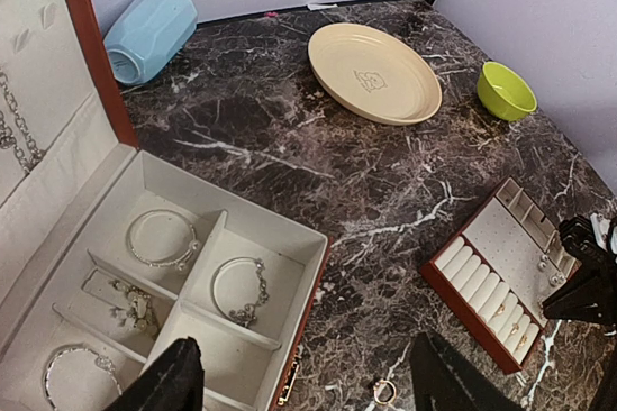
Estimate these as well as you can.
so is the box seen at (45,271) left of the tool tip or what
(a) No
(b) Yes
b

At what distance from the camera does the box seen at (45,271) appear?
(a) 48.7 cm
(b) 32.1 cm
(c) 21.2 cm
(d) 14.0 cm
c

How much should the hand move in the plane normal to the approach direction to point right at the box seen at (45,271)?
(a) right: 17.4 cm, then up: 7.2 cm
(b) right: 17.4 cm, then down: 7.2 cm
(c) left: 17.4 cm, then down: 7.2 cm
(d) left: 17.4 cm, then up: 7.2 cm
c

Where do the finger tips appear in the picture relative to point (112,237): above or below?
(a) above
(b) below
b

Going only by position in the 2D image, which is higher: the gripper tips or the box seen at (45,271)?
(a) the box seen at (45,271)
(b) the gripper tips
a

